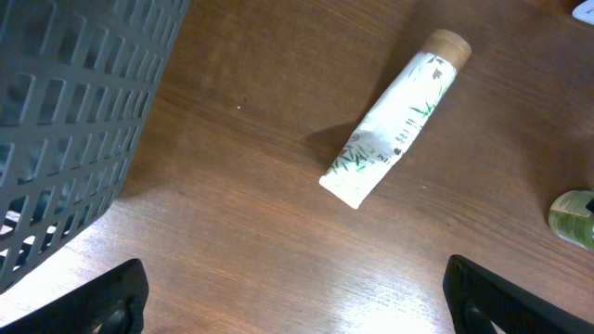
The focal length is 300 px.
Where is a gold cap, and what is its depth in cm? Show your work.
Location: (446, 44)
Edges: (429, 37), (468, 58)
Apparent span = √((468 - 429)² + (58 - 37)²) = 44 px
Real span ≈ 4.5 cm
Depth = focal length · real span / apparent span = 300 · 4.5 / 44 = 30.7 cm
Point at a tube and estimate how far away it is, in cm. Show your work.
Location: (384, 134)
Edges: (338, 197), (457, 35)
Apparent span = √((457 - 338)² + (197 - 35)²) = 201 px
Real span ≈ 20.8 cm
Depth = focal length · real span / apparent span = 300 · 20.8 / 201 = 31.0 cm
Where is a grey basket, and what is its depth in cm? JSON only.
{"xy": [85, 47], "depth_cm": 17.8}
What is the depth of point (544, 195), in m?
0.380
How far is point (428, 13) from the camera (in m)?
0.343
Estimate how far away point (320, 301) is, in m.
0.393
